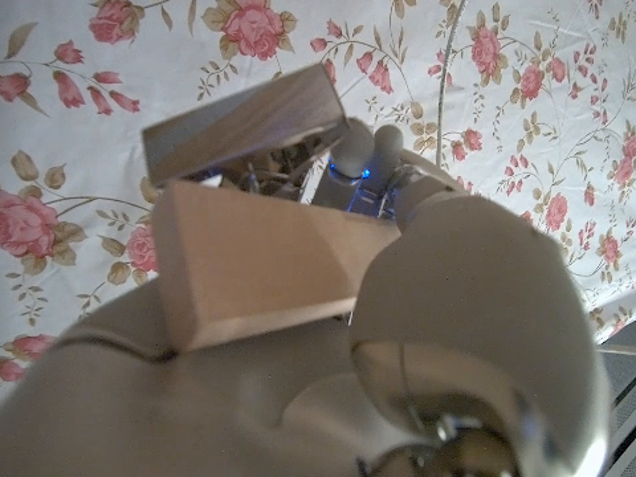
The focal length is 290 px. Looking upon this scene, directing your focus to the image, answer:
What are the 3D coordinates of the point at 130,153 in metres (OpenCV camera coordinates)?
(-0.187, -0.079, 0.316)

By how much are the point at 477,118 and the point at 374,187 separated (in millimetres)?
415

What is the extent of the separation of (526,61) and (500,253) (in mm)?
563

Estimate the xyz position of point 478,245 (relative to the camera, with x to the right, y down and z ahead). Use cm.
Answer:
(3.5, 0.1, 6.1)

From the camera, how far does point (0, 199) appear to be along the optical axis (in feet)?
0.95

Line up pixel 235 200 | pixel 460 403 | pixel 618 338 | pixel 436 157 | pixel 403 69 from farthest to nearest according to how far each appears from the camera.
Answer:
pixel 618 338, pixel 436 157, pixel 403 69, pixel 235 200, pixel 460 403

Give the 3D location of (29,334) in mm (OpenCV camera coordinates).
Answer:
(-288, 90, 318)

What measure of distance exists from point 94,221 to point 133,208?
0.117 feet

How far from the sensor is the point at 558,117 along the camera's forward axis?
49.7 centimetres

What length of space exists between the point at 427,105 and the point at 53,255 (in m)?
0.47

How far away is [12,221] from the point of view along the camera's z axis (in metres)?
0.30

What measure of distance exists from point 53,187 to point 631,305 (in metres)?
1.12

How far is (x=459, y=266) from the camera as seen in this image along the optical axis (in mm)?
59

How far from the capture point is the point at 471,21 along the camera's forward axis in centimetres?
41.2

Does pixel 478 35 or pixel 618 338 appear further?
pixel 618 338

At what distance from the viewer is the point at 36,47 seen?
0.28 meters

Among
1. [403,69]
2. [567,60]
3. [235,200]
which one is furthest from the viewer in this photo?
[567,60]

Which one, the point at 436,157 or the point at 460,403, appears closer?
the point at 460,403

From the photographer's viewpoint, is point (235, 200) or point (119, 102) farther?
point (119, 102)

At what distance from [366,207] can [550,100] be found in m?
0.56

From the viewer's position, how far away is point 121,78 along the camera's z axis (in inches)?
11.92

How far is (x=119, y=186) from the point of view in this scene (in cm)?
31.8

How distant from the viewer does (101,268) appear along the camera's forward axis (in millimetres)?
326
